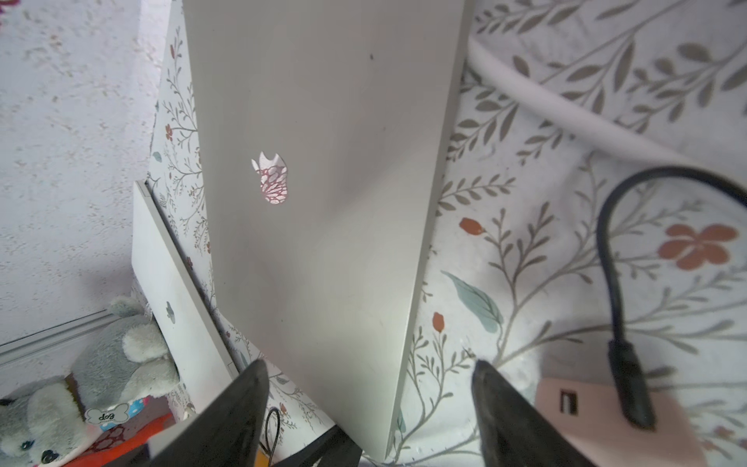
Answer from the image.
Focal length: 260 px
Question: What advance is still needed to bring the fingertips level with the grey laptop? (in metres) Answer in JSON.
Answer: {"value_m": 0.076}

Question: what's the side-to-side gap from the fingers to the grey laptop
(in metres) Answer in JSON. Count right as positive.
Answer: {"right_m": -0.021}

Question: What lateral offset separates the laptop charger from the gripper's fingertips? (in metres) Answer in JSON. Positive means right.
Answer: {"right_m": 0.073}

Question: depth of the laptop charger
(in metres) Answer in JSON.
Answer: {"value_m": 0.091}

